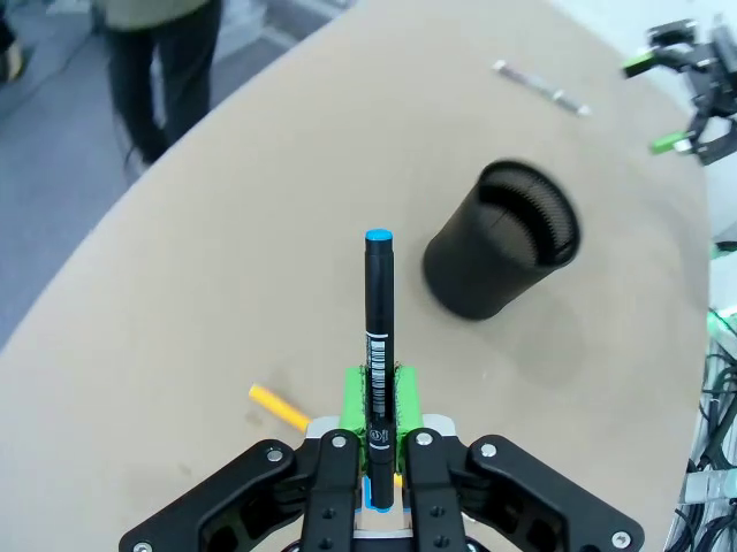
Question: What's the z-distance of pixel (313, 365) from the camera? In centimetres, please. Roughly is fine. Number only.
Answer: 28

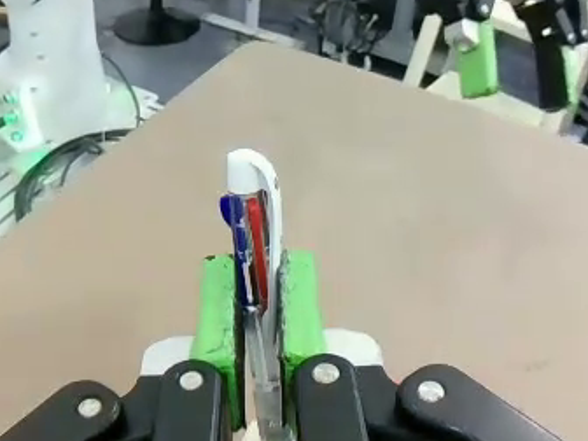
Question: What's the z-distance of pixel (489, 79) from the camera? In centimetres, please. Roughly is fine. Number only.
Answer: 31

